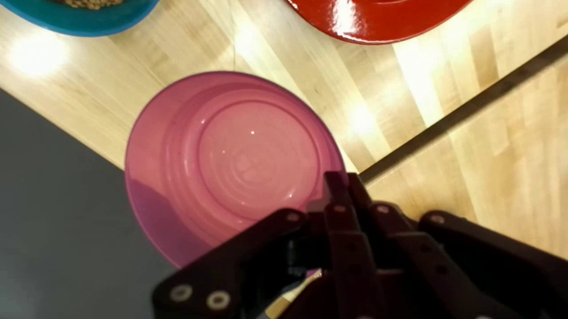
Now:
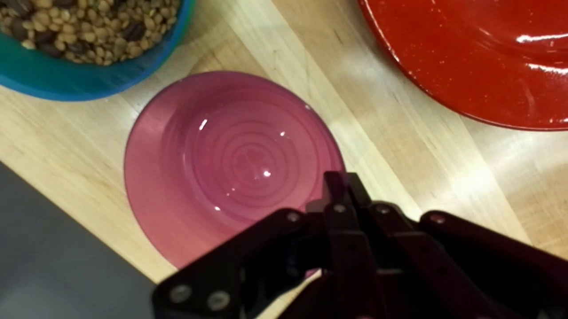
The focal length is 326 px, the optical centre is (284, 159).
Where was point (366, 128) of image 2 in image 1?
[272, 47]
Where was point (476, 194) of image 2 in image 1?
[343, 92]
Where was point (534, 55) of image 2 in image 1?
out of view
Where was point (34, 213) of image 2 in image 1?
[17, 120]
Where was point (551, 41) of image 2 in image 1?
out of view
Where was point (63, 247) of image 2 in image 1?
[44, 147]
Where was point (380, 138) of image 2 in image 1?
[282, 54]
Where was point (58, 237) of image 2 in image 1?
[40, 139]
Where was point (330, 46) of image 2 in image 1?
out of view
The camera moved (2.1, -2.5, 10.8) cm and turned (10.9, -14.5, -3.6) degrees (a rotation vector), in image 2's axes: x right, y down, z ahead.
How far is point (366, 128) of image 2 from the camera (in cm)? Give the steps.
Same point in image 1: (272, 47)
Lens distortion: small
Without the rotation = (272, 47) rotated by (-10.9, 14.5, 3.6) degrees = (360, 113)
Parallax in y = 113 − 128 = -15 px
Pixels from centre = 113 − 159 = -46 px
Depth = (focal length × move down − pixels from centre × move ahead) / parallax = (326 × (-2.5) − (-46) × 10.8) / (-15) = (-815 − (-496.8)) / (-15) = -318.2 / (-15) = 21.2 cm
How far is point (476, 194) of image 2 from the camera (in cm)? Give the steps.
Same point in image 1: (343, 92)
Lens distortion: small
Without the rotation = (343, 92) rotated by (-10.9, 14.5, 3.6) degrees = (435, 159)
Parallax in x = 435 − 476 = -41 px
Pixels from centre = 435 − 284 = 151 px
Depth = (focal length × move right − pixels from centre × move ahead) / parallax = (326 × 2.1 − 151 × 10.8) / (-41) = (684.6 − 1630.8) / (-41) = -946.2 / (-41) = 23.1 cm
